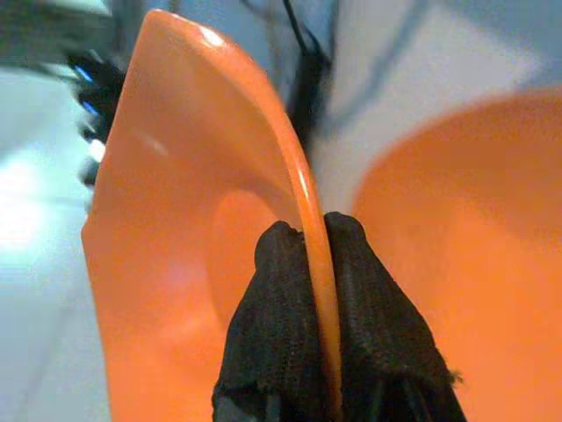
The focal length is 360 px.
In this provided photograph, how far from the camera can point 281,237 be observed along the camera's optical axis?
0.08m

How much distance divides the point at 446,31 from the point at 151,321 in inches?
10.12

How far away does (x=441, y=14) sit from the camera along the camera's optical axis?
0.742 ft

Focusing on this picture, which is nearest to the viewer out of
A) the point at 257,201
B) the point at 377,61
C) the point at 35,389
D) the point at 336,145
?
the point at 257,201

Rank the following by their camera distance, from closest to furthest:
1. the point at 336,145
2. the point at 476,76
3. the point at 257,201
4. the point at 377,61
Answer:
1. the point at 257,201
2. the point at 476,76
3. the point at 377,61
4. the point at 336,145

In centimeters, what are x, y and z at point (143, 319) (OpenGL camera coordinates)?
(-8.6, -6.6, -21.5)

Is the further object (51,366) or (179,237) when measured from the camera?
(51,366)

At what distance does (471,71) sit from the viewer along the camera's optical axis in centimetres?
18.9

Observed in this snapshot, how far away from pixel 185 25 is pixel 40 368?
0.71 metres

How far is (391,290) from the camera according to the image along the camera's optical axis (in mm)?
66

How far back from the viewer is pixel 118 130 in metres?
0.18

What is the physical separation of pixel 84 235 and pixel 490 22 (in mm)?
261

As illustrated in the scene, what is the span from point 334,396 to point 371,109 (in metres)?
0.28

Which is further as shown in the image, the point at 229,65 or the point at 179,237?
the point at 179,237

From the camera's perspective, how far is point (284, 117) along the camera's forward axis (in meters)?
0.08

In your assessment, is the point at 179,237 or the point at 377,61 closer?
the point at 179,237

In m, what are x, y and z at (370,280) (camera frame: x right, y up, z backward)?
(0.016, -0.013, -0.067)

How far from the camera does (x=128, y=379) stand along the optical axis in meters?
0.20

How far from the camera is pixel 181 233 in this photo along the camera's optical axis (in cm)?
20.4

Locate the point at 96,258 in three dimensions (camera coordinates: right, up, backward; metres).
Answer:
(-0.118, -0.029, -0.220)

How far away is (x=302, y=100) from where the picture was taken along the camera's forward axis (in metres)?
0.46

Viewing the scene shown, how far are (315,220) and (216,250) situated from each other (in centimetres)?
12.7

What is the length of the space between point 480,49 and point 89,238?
0.824 ft
